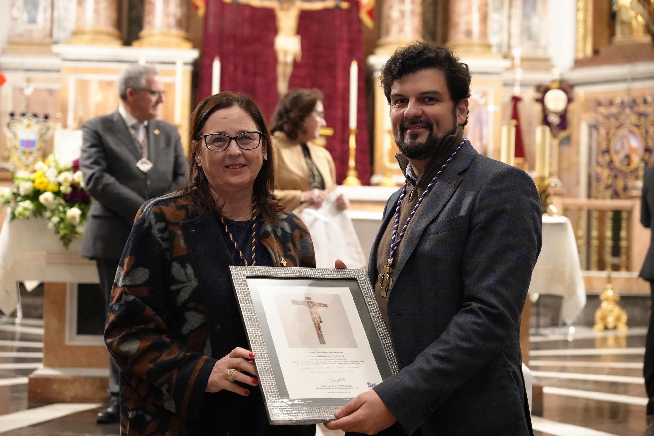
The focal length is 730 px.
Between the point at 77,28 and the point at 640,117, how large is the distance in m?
7.75

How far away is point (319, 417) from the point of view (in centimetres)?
156

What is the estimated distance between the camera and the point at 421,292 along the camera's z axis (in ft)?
5.93

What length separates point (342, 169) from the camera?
9.72 metres

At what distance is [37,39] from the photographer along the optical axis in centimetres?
1029

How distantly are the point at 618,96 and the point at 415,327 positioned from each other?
9.71 meters

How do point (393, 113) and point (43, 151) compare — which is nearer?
point (393, 113)

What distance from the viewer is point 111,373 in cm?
423

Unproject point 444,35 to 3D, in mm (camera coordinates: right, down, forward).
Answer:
(1755, -2736, 10938)

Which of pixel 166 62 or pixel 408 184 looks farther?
pixel 166 62

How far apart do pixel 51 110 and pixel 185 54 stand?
2270 mm

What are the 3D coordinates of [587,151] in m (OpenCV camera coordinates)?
(3.79, -0.96, 10.64)

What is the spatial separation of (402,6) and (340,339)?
28.9ft

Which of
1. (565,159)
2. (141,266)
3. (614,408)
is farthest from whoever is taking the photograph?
(565,159)

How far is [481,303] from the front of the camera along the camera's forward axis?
5.60ft

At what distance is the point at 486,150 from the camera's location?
324 inches

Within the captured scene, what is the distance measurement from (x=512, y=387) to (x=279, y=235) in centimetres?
72

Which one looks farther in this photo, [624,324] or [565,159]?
[565,159]

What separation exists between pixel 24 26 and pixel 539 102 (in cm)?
727

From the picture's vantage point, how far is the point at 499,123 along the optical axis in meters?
9.82

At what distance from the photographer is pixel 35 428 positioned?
393 centimetres

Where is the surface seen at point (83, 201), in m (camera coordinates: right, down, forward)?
(-1.55, -0.10, 4.65)

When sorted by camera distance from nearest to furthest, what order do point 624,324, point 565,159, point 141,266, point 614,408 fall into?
point 141,266 < point 614,408 < point 624,324 < point 565,159
